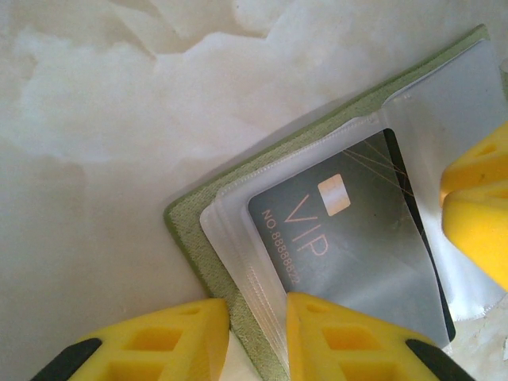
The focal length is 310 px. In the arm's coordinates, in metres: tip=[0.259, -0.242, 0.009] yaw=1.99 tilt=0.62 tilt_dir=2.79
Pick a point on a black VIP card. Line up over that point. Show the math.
Black VIP card: at (336, 226)
Spot straight below the gripper: (249, 305)
Gap right in the image ~ 0.027 m
Gap up in the image ~ 0.024 m
Image right, in the arm's axes = (cos(yaw), sin(yaw)) = (cos(1.99), sin(1.99)) = (-0.407, 0.913)
Image up, in the arm's axes = (-sin(yaw), cos(yaw)) = (-0.913, -0.407)
Move = gap right * image right + gap up * image up = 0.027 * (-0.407, 0.913) + 0.024 * (-0.913, -0.407) = (-0.033, 0.015) m
Target = tip + move = (0.259, -0.242) + (-0.033, 0.015) = (0.226, -0.227) m
Length of the move = sqrt((-0.033)**2 + 0.015**2) = 0.036 m
Lined up already (within 0.02 m)? 0.036 >= 0.02, so no
